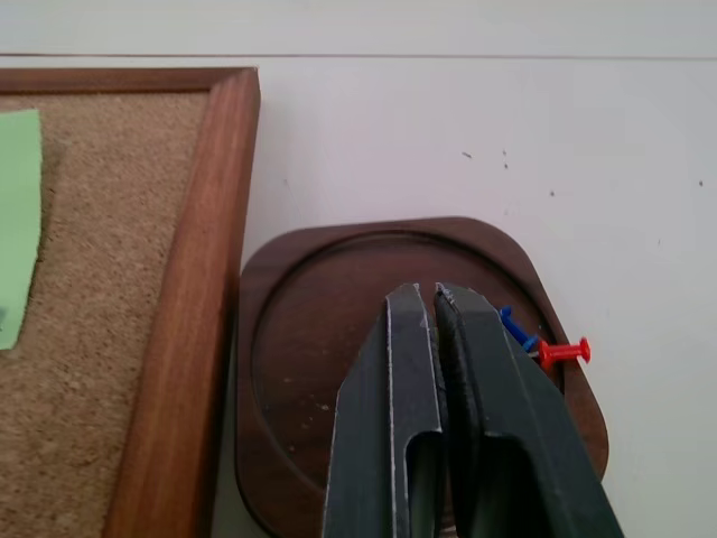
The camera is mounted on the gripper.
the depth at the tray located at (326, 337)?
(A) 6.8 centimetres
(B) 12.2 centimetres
(B)
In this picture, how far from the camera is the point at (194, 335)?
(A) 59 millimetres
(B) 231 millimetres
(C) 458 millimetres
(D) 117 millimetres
(D)
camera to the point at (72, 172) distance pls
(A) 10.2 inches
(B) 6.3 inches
(B)
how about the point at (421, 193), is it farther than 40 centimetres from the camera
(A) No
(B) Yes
(A)
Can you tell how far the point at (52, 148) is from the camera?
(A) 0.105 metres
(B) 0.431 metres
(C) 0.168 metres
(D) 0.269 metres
(C)
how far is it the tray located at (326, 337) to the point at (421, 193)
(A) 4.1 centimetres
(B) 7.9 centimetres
(B)
